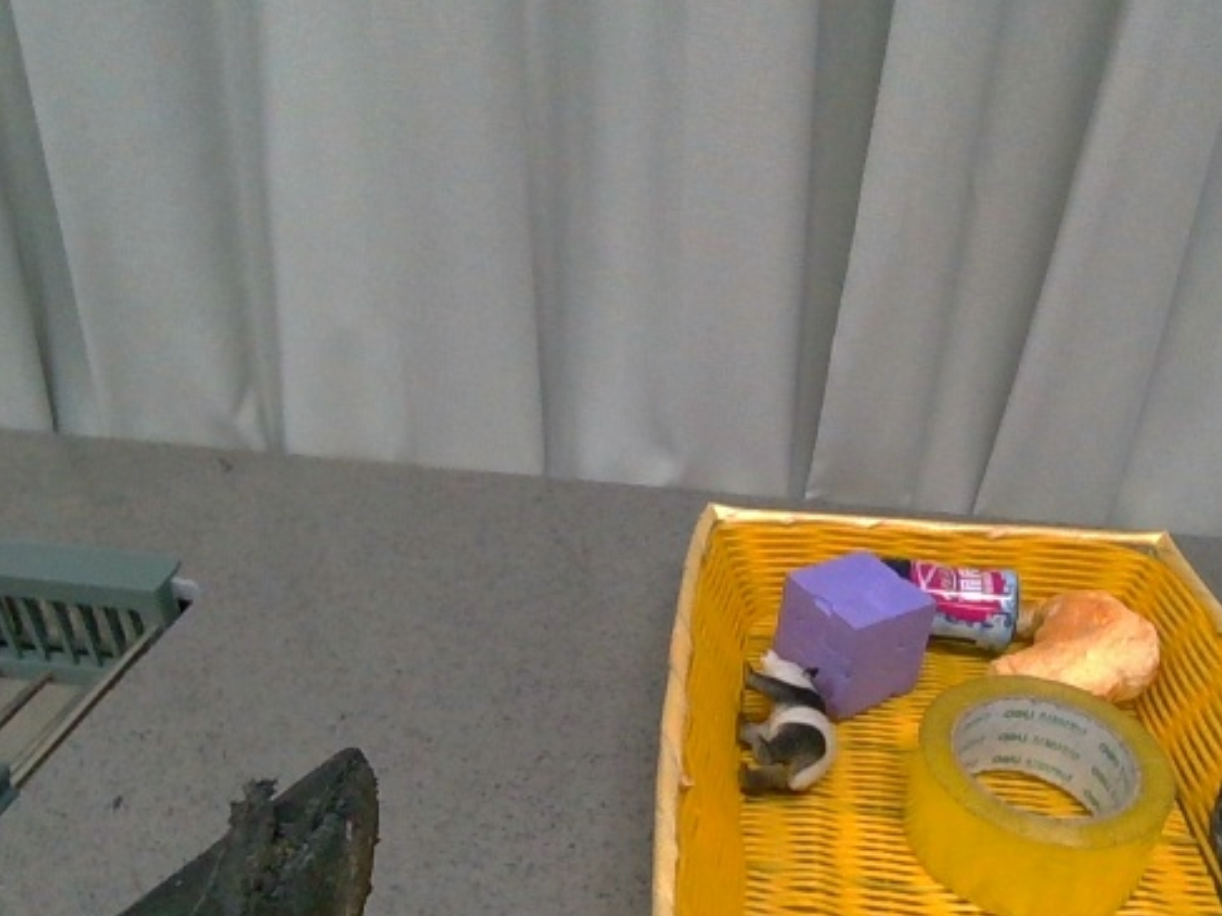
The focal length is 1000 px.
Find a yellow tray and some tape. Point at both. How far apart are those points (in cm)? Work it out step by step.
Yellow tray: at (759, 877), depth ≈ 43.7 cm
Tape: at (1032, 867), depth ≈ 40.8 cm
Difference across the image ≈ 11.1 cm
Depth difference = 43.7 - 40.8 = 2.9 cm
Distance = √(difference across the image² + depth difference²) = √(11.1² + 2.9²) = 11.5 cm
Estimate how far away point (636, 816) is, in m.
0.47
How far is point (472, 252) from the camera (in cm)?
67.2
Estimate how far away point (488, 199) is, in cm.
65.3
